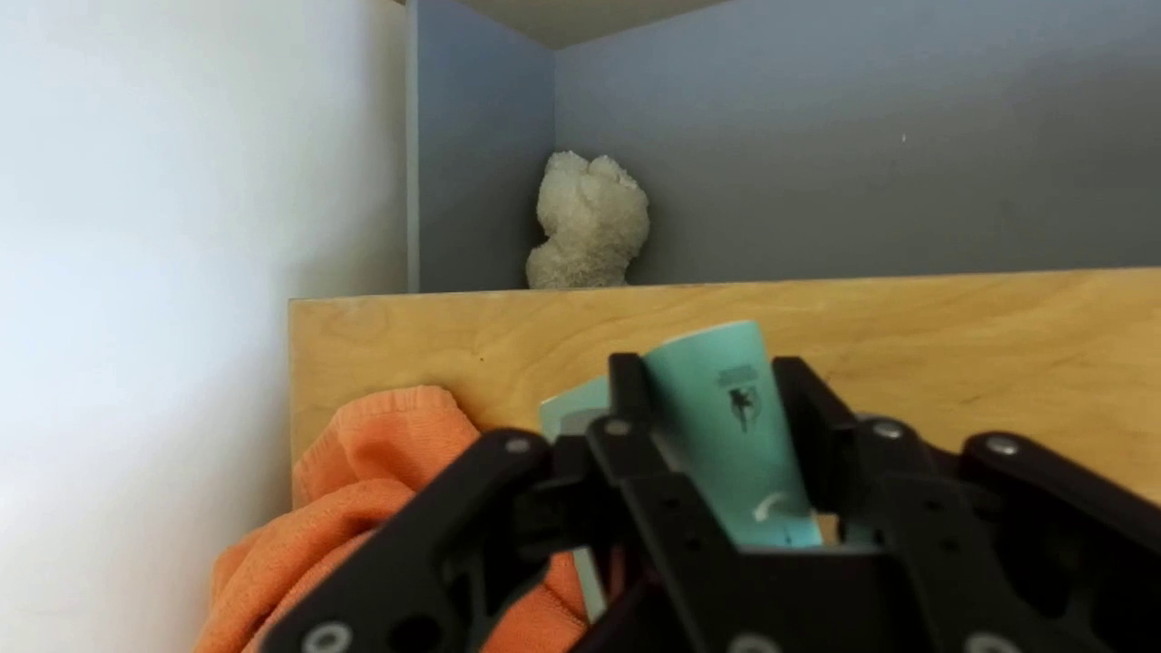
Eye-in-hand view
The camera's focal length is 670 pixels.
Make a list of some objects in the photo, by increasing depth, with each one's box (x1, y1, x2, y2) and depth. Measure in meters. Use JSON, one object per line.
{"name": "orange towel", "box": [194, 387, 585, 653], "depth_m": 0.366}
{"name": "white plush toy", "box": [526, 151, 649, 289], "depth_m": 0.488}

